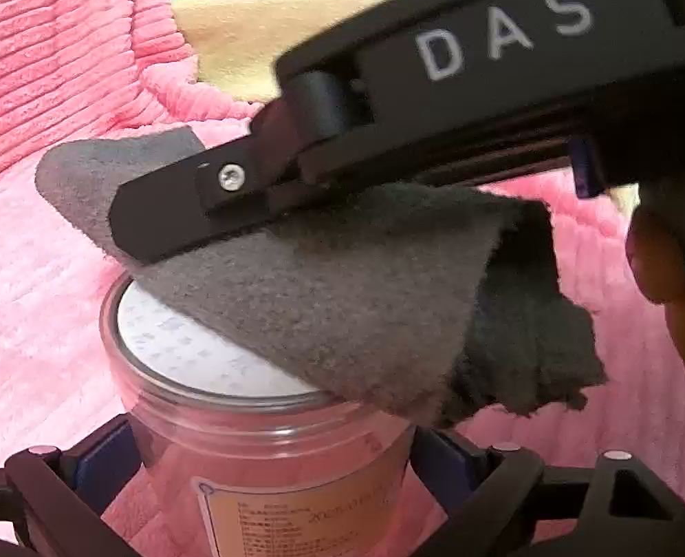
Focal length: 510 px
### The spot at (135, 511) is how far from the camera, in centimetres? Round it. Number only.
15

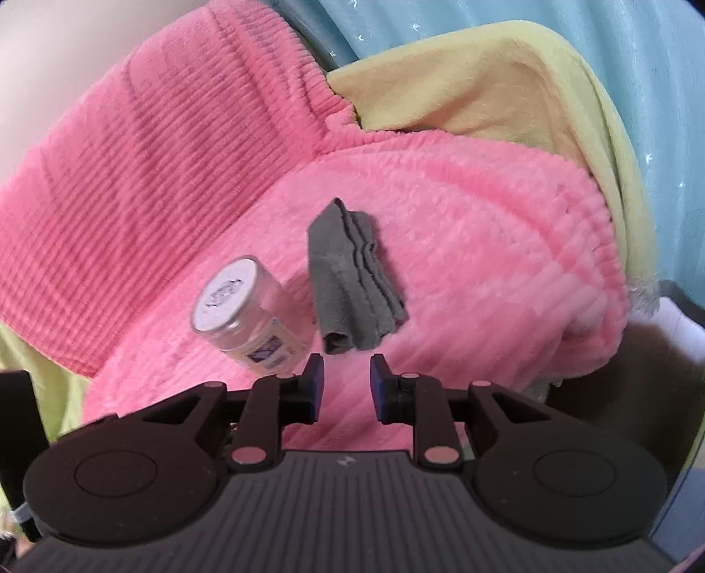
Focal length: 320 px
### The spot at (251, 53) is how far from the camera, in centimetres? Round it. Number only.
51

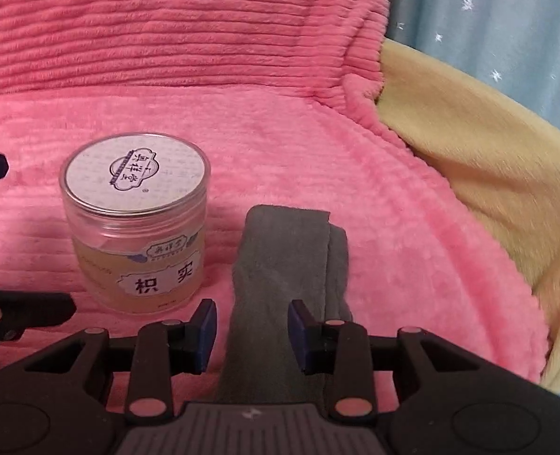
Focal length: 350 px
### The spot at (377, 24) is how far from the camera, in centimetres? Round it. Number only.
49

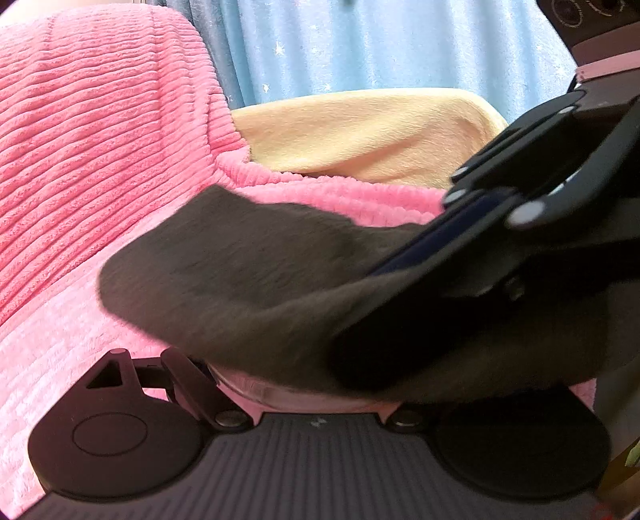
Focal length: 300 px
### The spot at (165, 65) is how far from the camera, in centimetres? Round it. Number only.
39

